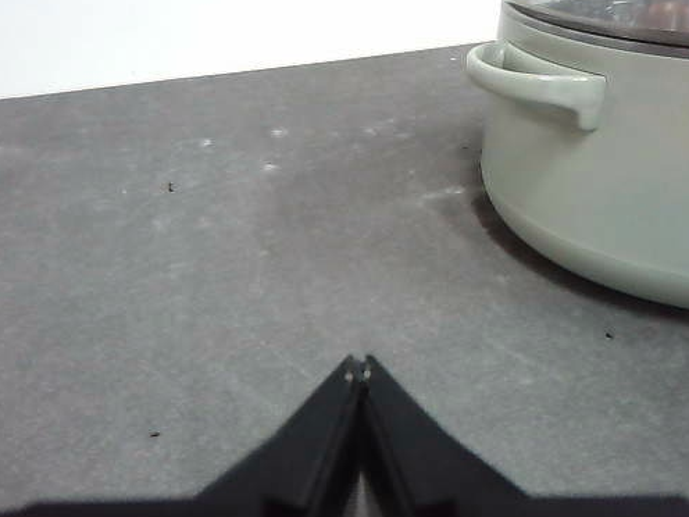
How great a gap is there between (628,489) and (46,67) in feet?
2.24

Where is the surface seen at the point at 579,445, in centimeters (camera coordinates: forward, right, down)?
(25.7, 9.6, 7.6)

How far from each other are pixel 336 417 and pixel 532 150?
9.69 inches

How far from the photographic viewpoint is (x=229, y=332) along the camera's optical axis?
1.086 ft

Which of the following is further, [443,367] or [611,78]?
[443,367]

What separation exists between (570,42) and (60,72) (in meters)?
0.59

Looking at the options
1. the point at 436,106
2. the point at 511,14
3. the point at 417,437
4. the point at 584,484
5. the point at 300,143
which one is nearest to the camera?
the point at 417,437

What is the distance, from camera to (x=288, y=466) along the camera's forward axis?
87 millimetres

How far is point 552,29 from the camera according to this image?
285mm

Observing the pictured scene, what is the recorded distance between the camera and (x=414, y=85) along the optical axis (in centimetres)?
63.7

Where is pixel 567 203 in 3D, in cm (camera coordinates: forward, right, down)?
(30.6, 10.9, -2.7)

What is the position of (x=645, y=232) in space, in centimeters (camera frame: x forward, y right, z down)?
(28.4, 13.7, -1.2)

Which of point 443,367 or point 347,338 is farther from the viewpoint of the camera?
point 347,338

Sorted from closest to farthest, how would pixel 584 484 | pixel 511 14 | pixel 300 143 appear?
pixel 584 484 → pixel 511 14 → pixel 300 143

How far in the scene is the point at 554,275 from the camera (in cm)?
35.3

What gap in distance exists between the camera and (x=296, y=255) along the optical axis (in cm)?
38.9

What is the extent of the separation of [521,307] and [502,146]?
3.50 inches

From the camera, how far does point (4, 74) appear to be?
67.8cm

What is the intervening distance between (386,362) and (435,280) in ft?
0.24

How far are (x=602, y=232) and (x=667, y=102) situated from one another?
0.07m

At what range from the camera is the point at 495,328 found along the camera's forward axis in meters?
0.32

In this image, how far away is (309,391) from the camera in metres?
0.29

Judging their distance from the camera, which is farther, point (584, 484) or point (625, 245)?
point (625, 245)
